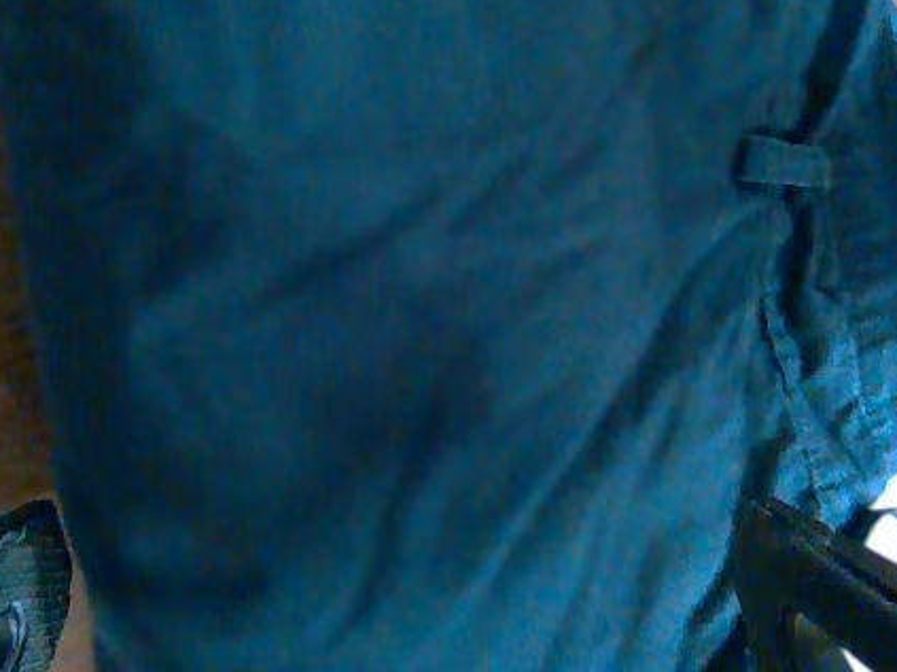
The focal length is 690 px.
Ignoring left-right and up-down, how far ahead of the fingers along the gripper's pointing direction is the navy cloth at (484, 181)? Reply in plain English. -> For the fingertips to be even with the navy cloth at (484, 181), the arm must advance 8.0 centimetres.
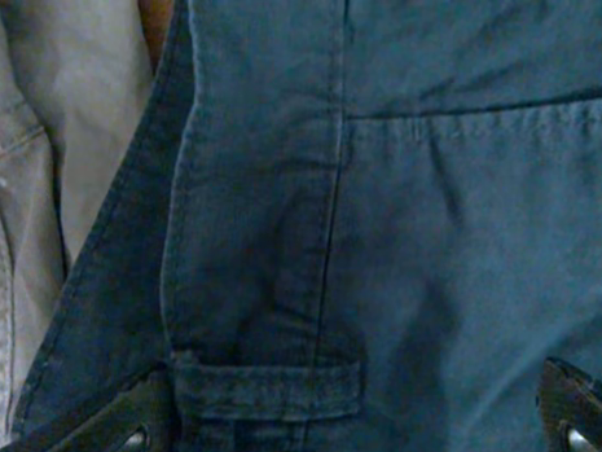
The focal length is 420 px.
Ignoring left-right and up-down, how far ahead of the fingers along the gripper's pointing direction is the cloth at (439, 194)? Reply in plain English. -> For the fingertips to be even with the cloth at (439, 194), the arm must advance 5.6 centimetres.
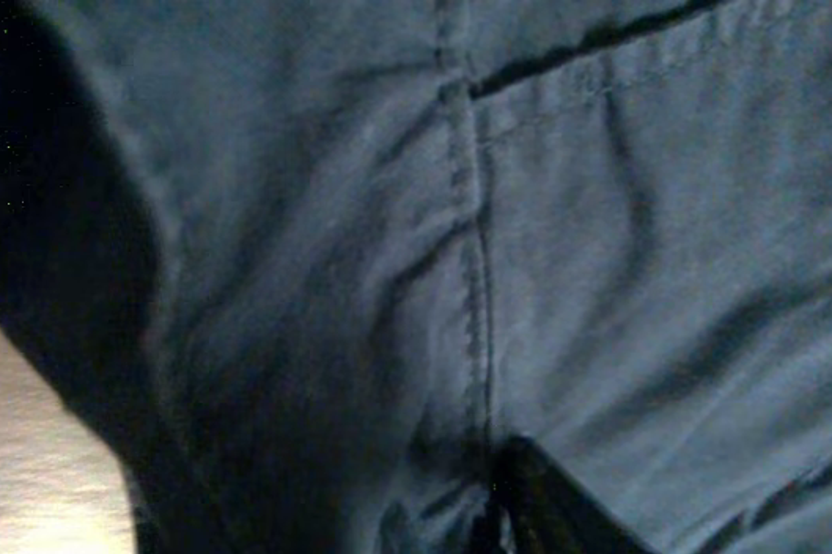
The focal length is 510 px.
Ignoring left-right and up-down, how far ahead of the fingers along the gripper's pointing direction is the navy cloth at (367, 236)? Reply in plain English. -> For the fingertips to be even with the navy cloth at (367, 236), the arm must advance 1.8 centimetres.
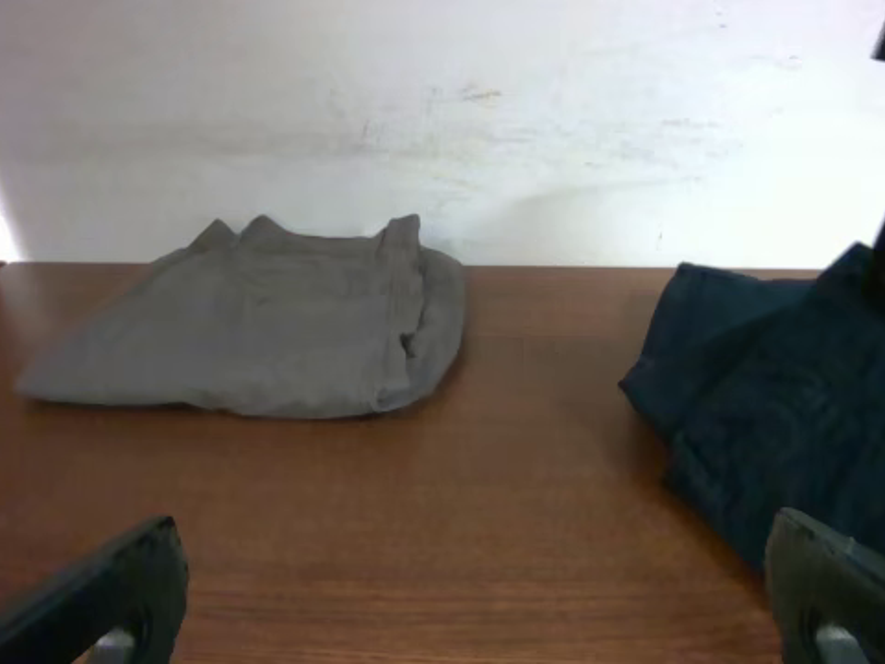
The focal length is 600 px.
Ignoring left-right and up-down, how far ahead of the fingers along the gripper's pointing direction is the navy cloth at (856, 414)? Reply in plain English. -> For the fingertips to be even with the navy cloth at (856, 414), the arm must advance 16.7 centimetres.
